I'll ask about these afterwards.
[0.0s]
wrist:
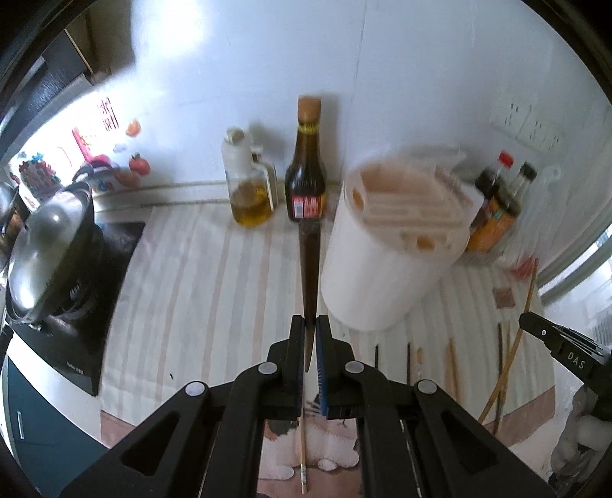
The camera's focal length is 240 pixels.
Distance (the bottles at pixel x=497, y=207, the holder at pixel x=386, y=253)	309 mm.
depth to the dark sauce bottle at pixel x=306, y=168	348 mm.
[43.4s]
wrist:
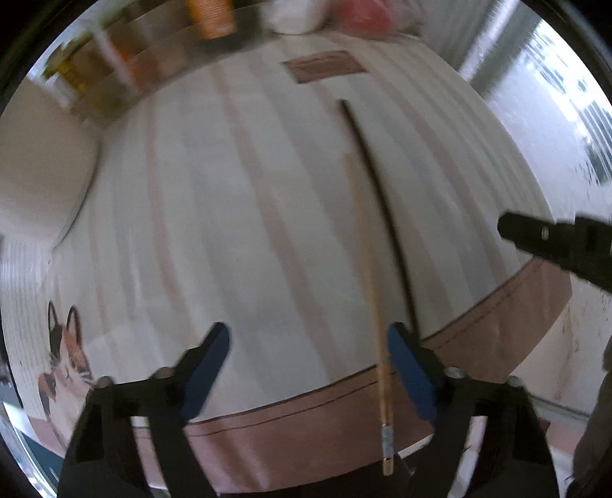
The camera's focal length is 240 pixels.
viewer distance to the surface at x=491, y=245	140 mm.
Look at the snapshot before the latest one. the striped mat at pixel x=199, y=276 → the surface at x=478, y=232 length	529 mm.
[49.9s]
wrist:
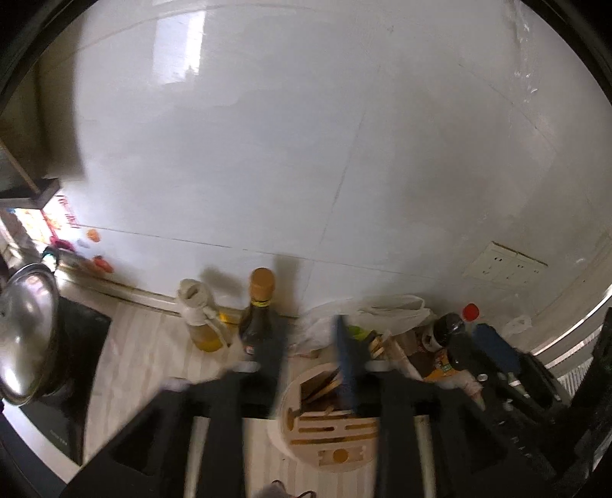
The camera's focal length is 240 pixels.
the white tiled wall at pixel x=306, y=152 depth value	213 mm.
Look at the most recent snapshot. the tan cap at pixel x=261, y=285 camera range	287 mm.
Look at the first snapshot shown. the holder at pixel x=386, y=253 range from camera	190 mm.
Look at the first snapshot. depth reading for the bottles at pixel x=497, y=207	312 mm.
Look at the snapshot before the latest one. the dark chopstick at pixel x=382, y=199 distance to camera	144 mm.
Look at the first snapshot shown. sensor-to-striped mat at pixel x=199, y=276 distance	381 mm.
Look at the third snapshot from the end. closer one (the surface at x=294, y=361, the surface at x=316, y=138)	The surface at x=294, y=361.
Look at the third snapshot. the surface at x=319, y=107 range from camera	177 mm.
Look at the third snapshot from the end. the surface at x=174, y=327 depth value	330 mm.
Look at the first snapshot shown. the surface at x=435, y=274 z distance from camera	210 mm.
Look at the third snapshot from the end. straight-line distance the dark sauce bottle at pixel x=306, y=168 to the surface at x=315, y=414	364 mm.
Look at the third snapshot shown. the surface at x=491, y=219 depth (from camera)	256 mm.
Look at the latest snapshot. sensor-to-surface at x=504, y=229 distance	268 mm.
